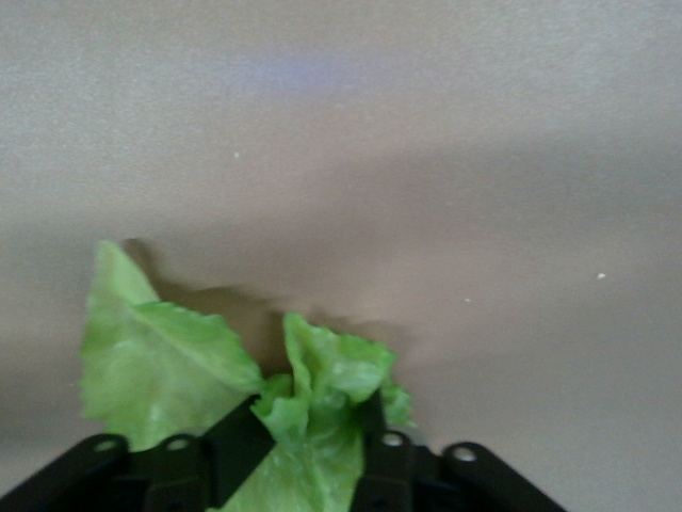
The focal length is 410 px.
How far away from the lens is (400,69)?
12.6 centimetres

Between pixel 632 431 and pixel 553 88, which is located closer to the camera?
pixel 553 88

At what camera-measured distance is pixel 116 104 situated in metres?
0.130

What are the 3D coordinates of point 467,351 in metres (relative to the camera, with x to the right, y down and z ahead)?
(0.045, 0.034, 0.151)

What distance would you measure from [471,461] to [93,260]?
0.137 m

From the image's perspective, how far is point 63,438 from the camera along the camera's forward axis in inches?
6.50

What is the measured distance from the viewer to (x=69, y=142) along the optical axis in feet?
0.438

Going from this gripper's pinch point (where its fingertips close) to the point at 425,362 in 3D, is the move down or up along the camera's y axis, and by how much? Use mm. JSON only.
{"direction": "up", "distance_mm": 21}

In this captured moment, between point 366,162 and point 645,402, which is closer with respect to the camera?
point 366,162

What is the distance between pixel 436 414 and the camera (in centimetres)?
15.8

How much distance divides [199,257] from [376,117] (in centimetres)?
7.6

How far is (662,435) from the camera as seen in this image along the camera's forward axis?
16.0 centimetres

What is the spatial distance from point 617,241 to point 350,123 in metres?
0.099

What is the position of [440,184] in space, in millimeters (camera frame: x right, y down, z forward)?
(32, -24, 135)

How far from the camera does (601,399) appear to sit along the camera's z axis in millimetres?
156

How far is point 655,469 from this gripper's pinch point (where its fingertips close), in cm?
13.8

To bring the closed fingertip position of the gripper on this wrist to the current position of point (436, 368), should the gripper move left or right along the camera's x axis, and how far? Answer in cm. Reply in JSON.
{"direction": "right", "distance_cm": 4.5}

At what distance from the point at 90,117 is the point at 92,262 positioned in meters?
0.049

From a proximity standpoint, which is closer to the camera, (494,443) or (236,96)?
(236,96)

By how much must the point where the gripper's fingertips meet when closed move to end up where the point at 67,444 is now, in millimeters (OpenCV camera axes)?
(-101, 16, 2)

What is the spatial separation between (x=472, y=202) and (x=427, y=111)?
1.29 inches

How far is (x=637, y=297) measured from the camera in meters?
0.144

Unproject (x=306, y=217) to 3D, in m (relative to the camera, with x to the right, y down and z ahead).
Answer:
(-0.012, -0.014, 0.139)

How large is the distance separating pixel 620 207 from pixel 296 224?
0.355 ft

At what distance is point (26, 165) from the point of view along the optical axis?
0.136 meters
